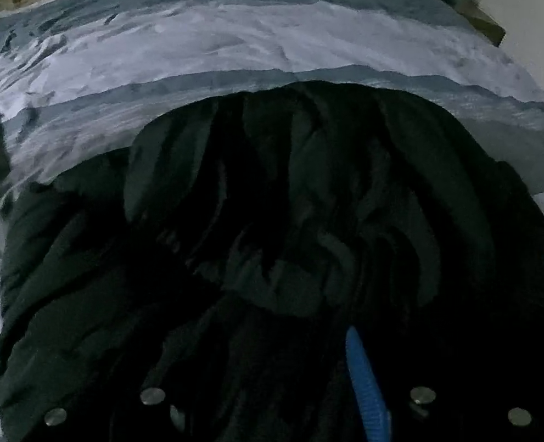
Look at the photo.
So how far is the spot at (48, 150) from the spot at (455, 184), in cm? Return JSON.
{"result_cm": 44.8}
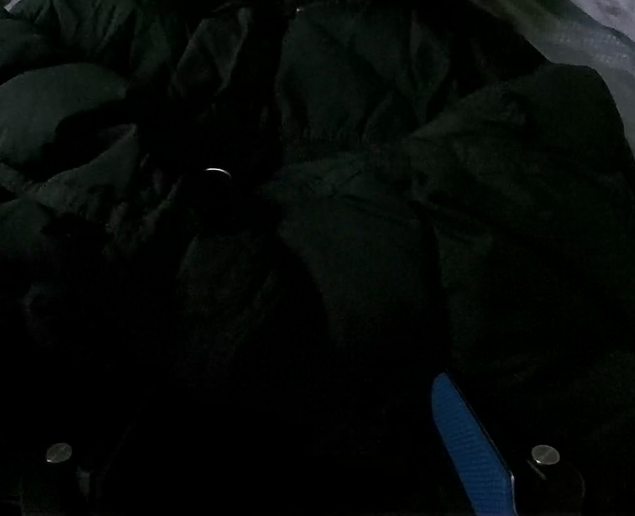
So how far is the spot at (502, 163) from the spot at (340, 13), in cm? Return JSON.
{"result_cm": 16.3}
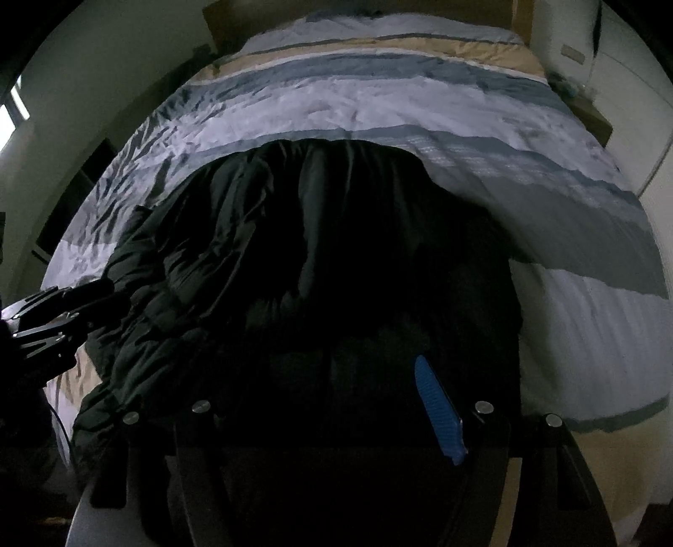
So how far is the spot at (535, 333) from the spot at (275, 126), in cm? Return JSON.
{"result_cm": 58.1}
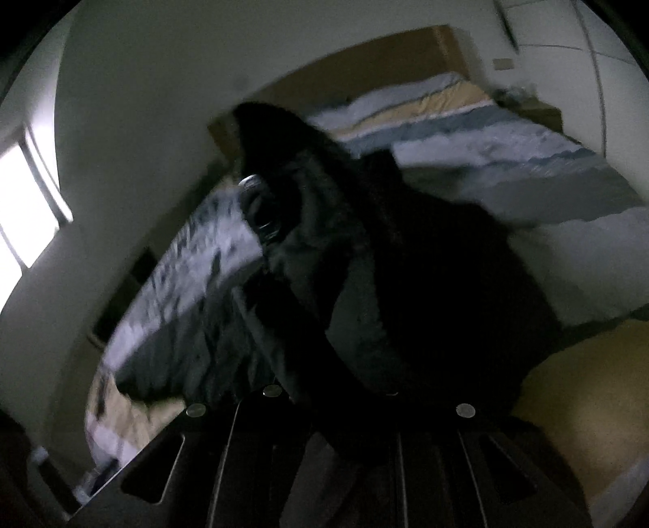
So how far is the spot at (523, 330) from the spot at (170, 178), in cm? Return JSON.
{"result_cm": 220.0}
